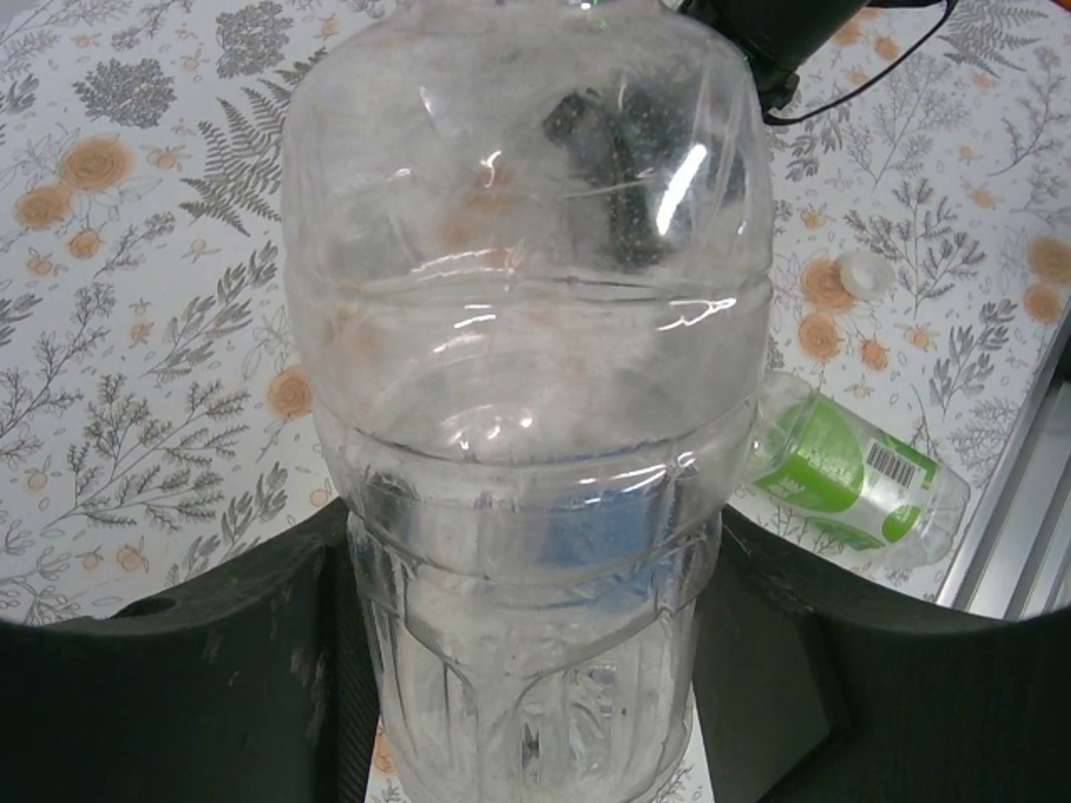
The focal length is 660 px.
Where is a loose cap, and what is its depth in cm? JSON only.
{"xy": [860, 276], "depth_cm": 44.7}
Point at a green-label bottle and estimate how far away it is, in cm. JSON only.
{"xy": [852, 467], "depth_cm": 34.0}
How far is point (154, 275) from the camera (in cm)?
39.4
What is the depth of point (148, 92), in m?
0.435
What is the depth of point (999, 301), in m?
0.455
